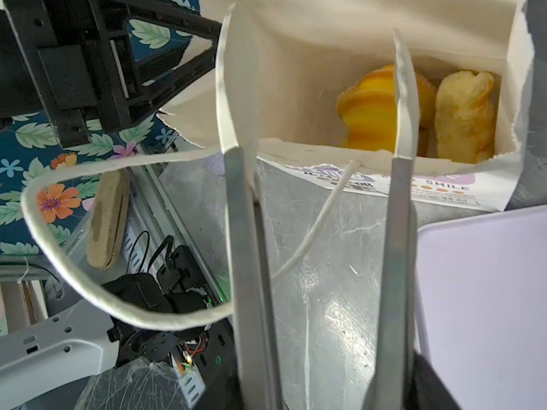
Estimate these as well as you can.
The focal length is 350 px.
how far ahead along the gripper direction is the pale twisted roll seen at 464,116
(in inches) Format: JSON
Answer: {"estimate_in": 9.1}
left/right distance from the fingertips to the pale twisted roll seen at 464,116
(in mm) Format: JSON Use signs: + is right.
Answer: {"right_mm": 127}
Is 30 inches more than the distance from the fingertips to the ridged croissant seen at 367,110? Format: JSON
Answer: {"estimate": true}
